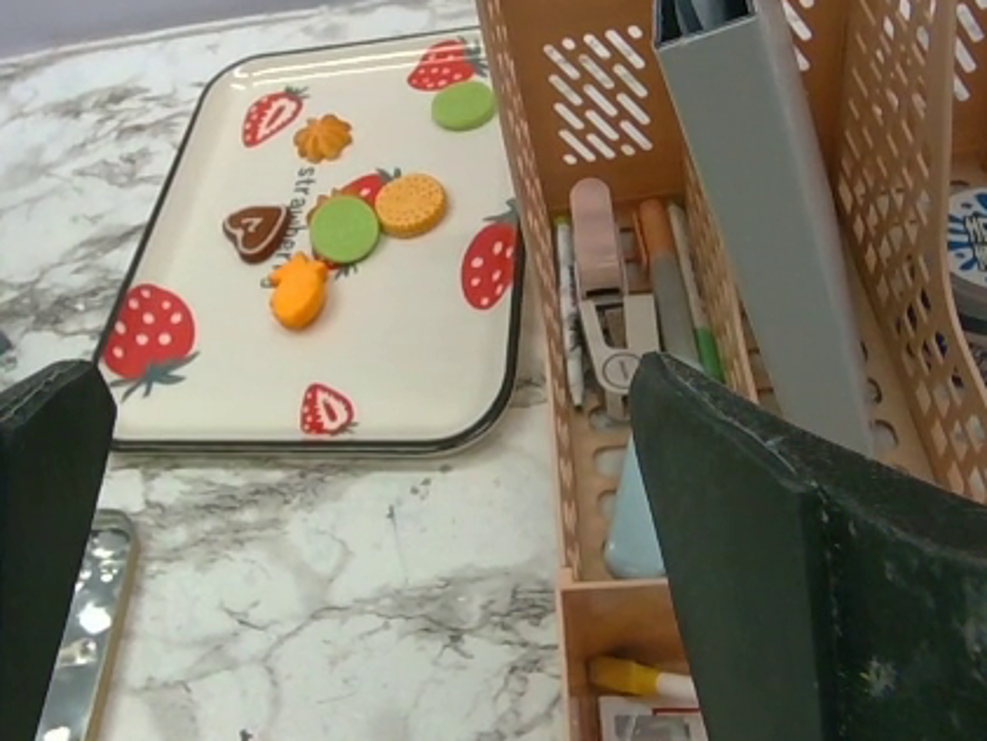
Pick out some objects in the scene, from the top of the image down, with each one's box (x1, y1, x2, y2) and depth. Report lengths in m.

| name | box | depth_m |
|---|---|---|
| strawberry print tray | [96, 30, 523, 455] | 0.528 |
| green round disc | [431, 80, 495, 131] | 0.647 |
| orange round cookie | [375, 174, 448, 237] | 0.589 |
| green round disc | [309, 195, 380, 265] | 0.591 |
| brown heart cookie | [223, 206, 291, 263] | 0.615 |
| orange toy | [270, 253, 328, 331] | 0.561 |
| yellow glue stick | [588, 657, 696, 703] | 0.362 |

